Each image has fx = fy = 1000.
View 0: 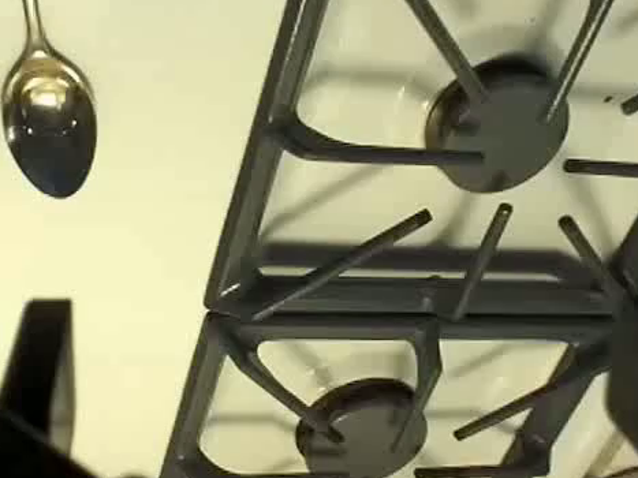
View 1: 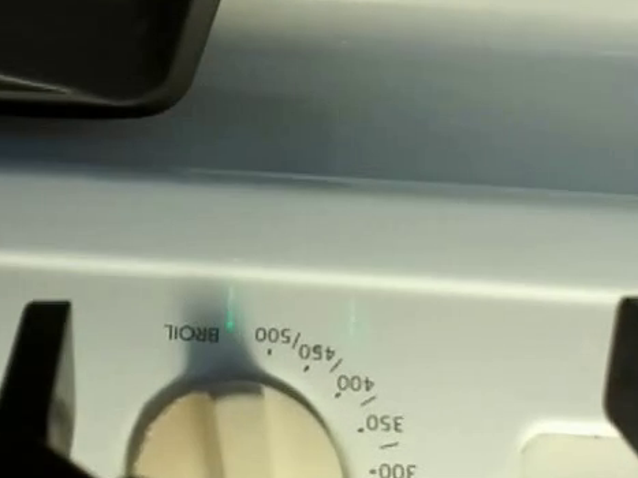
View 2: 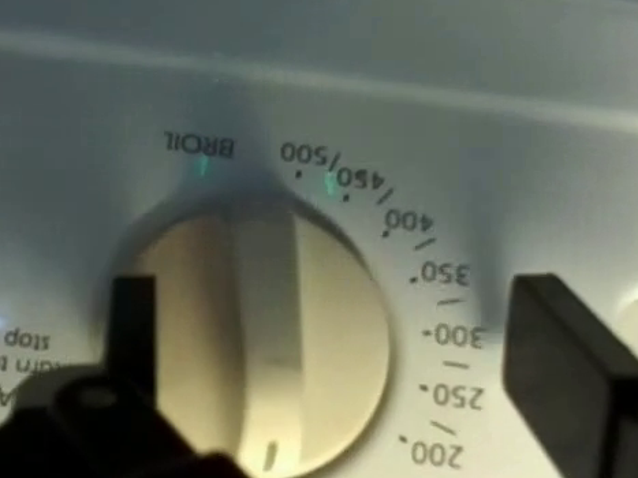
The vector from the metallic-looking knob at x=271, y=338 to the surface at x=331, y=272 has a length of 19 mm.
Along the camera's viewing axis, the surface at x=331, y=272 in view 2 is 182 mm out.
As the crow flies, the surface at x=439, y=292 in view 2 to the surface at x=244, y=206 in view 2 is 39 mm.
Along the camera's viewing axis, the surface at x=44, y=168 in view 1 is 262 mm out.
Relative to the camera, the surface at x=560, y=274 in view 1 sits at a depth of 272 mm.
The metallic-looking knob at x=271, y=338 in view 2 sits 169 mm from the camera.
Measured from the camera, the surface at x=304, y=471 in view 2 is 173 mm away.
